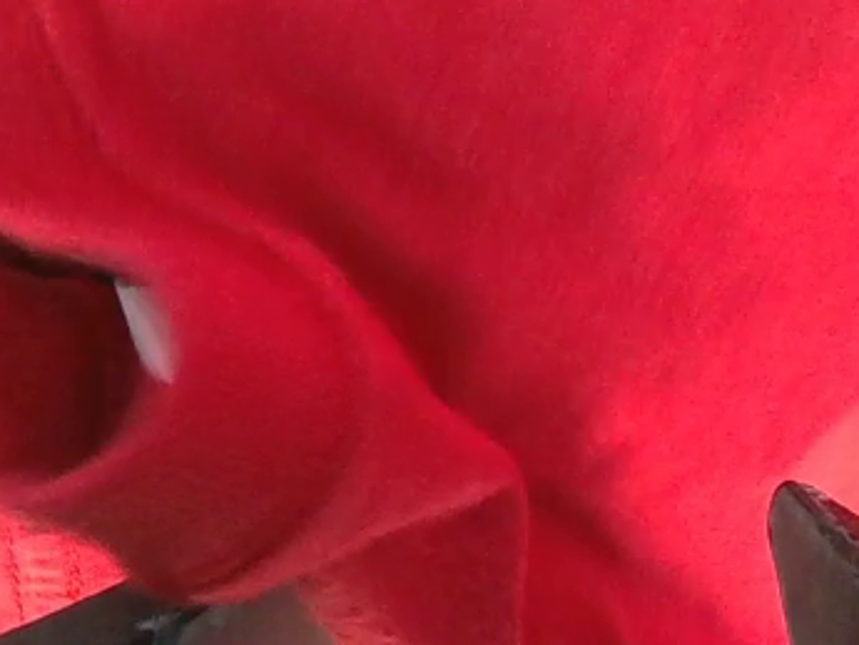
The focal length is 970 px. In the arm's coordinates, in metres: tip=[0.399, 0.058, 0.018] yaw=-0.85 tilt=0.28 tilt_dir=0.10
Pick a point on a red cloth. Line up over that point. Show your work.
Red cloth: at (586, 153)
Spot straight below the gripper: (556, 488)
Error right in the image ≈ 0.003 m
Error up in the image ≈ 0.055 m
Image right, in the arm's axes = (cos(yaw), sin(yaw)) = (cos(-0.85), sin(-0.85)) = (0.660, -0.751)
Image up, in the arm's axes = (-sin(yaw), cos(yaw)) = (0.751, 0.660)
Move = error right × image right + error up × image up = 0.003 × (0.660, -0.751) + 0.055 × (0.751, 0.660) = (0.043, 0.034) m
New position = tip + move = (0.399, 0.058) + (0.043, 0.034) = (0.442, 0.092) m
Length of the move = √(0.043² + 0.034²) = 0.055 m
Already lined up (within 0.02 m)? 0.055 ≥ 0.02, so no
